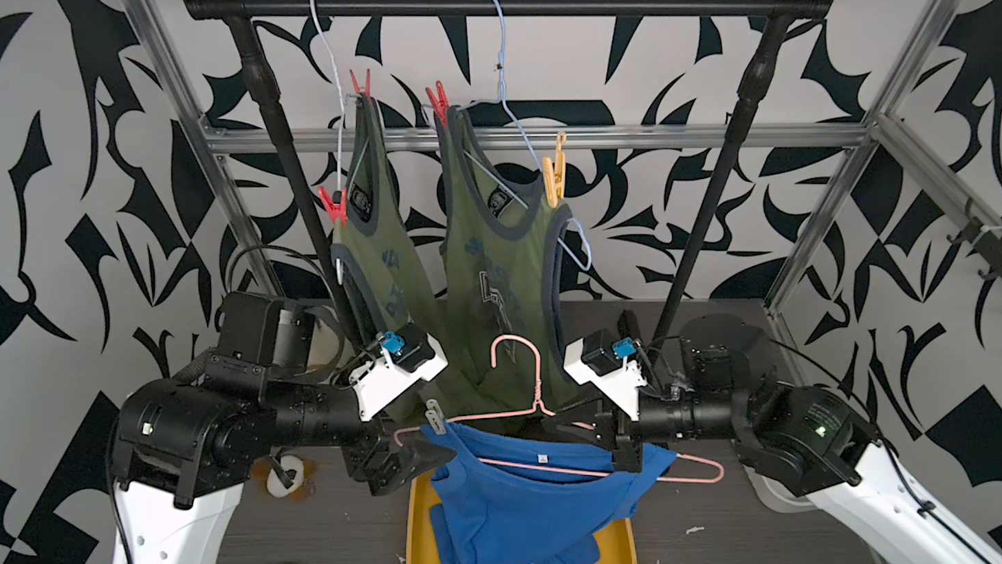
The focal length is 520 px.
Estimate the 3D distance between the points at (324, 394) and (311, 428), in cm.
3.2
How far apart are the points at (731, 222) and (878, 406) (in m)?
0.458
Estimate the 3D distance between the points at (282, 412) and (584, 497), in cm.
37.2
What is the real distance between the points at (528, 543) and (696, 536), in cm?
29.1
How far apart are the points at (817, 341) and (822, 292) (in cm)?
10.7
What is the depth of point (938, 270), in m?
0.813
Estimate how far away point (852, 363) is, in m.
1.010
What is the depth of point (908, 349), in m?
0.873
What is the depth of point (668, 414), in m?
0.494
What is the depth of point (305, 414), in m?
0.438
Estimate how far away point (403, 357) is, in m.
0.440
